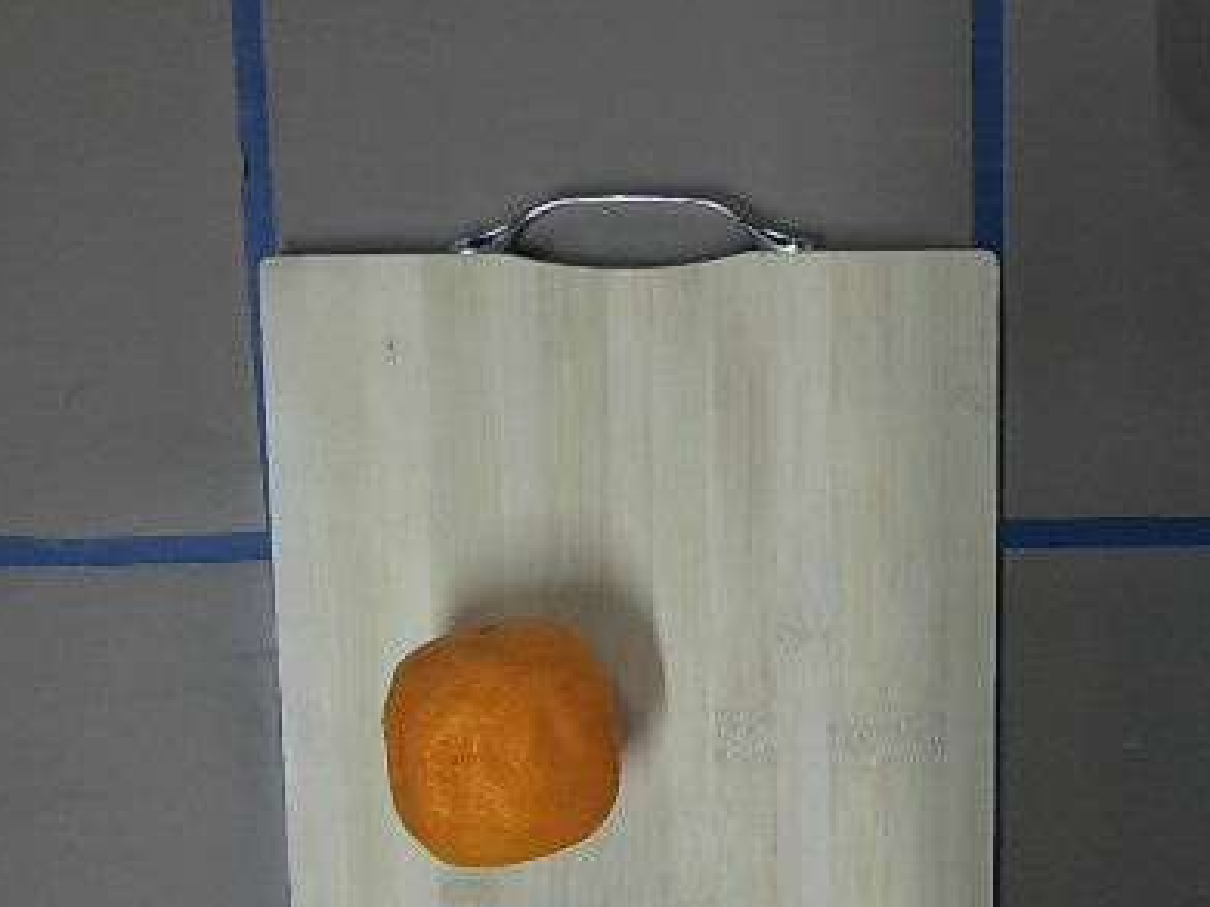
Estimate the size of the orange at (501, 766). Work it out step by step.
Actual span ≈ 7.2 cm
Edges: (501, 620), (501, 862)
Apparent span = 862 - 620 = 242 px
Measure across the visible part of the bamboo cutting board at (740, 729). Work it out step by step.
Actual span ≈ 24.0 cm
Edges: (286, 729), (991, 729)
Apparent span = 991 - 286 = 705 px
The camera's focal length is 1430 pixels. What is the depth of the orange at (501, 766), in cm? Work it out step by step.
Depth = focal length · actual span / apparent span = 1430 · 7.2 / 242 = 42.5 cm
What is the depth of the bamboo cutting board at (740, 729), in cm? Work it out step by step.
Depth = focal length · actual span / apparent span = 1430 · 24.0 / 705 = 48.7 cm
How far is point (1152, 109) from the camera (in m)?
0.464
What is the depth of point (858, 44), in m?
0.466
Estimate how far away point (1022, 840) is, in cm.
49.5
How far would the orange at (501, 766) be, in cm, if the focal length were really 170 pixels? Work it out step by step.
Depth = focal length · actual span / apparent span = 170 · 7.2 / 242 = 5.1 cm
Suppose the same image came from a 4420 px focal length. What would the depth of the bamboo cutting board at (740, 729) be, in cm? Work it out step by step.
Depth = focal length · actual span / apparent span = 4420 · 24.0 / 705 = 150.5 cm
